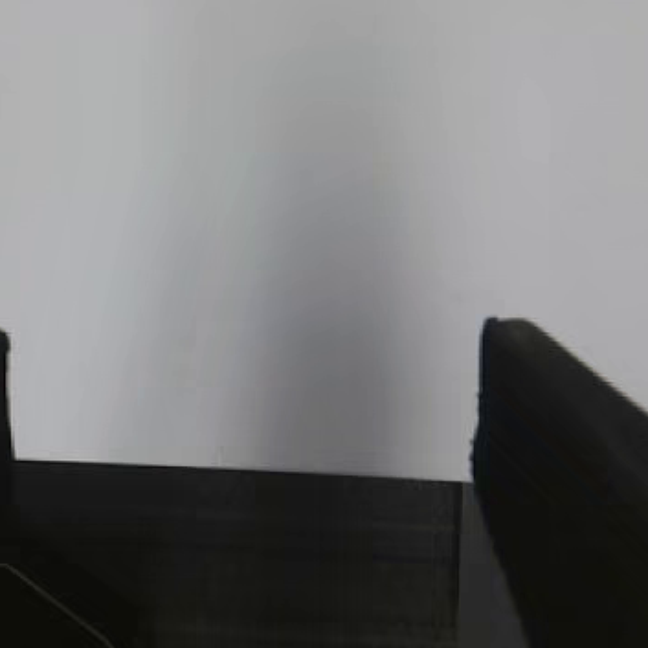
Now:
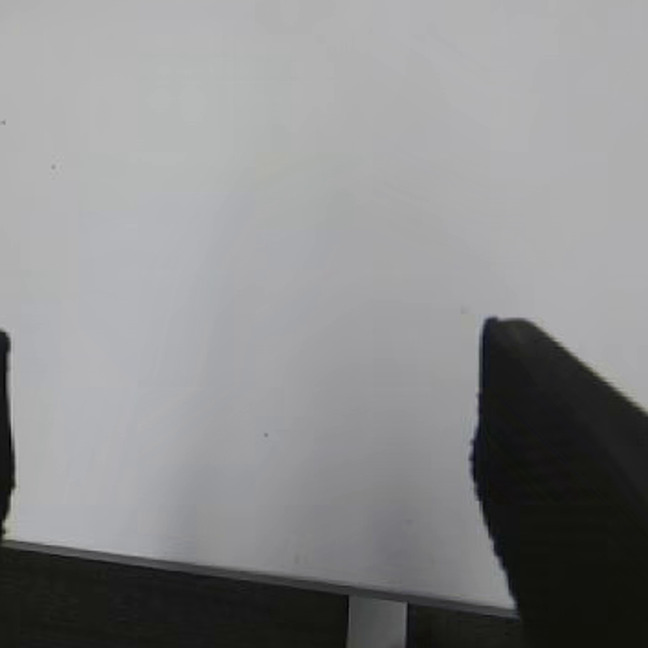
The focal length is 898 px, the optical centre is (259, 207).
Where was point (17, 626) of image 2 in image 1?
hidden
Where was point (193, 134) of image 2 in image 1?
[95, 41]
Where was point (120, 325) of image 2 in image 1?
[33, 255]
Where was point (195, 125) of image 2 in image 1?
[97, 29]
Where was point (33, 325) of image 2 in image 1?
out of view
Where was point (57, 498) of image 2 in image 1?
out of view
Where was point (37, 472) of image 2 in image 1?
out of view
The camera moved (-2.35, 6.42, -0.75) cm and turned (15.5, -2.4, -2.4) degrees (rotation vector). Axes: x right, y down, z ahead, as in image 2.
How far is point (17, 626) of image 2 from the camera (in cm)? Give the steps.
Same point in image 1: hidden, so can't triangulate
Estimated depth ~ 98.1 cm
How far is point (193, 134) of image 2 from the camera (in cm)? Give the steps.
Same point in image 1: (95, 41)
Lens distortion: small
Without the rotation = (95, 41) rotated by (-15.5, 2.4, 2.4) degrees = (138, 280)
Disparity in y = 280 - 134 = 146 px
Pixels from centre = 280 - 207 = 73 px
Depth = (focal length * move down - pixels from centre * move ahead) / disparity = (898 * 6.42 - 73 * (-0.75)) / 146 = (5765.16 - (-54.75)) / 146 = 5819.91 / 146 = 39.9 cm
